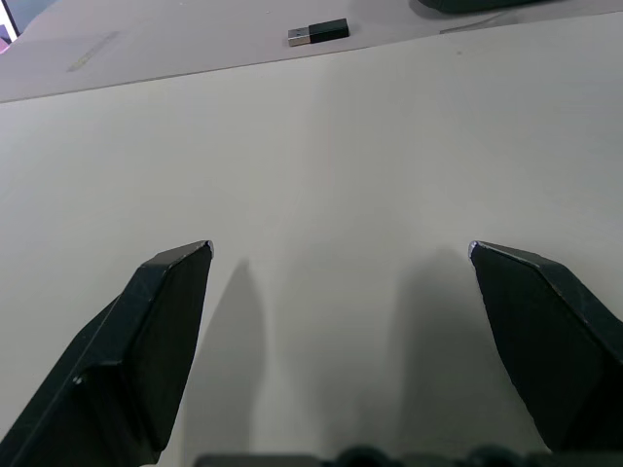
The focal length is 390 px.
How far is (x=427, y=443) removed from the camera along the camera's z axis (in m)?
0.08

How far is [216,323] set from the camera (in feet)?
0.36

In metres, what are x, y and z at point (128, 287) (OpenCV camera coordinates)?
(-0.033, 0.010, 0.070)

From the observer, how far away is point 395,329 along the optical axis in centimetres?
9.9

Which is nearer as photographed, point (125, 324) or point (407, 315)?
point (125, 324)

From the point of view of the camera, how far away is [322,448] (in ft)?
0.28

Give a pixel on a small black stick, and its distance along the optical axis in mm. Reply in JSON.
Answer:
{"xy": [318, 33], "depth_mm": 200}

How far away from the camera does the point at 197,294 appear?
0.296ft

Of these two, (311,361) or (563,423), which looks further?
(311,361)

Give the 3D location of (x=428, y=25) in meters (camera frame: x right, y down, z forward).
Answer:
(0.058, -0.104, 0.190)

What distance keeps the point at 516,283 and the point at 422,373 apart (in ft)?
0.10

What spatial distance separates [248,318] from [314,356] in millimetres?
22

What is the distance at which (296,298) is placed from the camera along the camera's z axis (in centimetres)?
11.0

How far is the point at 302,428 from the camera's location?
0.291 ft

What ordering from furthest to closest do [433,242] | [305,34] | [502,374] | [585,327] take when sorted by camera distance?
[305,34] → [433,242] → [502,374] → [585,327]

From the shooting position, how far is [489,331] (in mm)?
95

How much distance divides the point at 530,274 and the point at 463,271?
0.03 meters

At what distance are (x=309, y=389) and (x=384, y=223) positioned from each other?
2.13 inches
